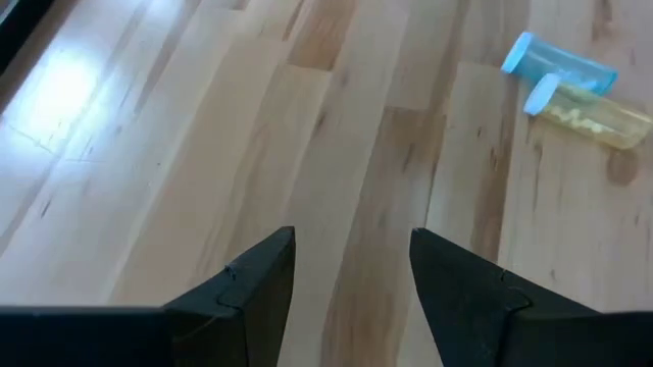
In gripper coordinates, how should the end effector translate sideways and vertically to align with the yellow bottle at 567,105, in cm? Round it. Right by 14cm; up by 3cm.
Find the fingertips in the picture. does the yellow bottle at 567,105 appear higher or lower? Higher.
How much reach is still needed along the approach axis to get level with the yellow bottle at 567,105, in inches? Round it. 5in.
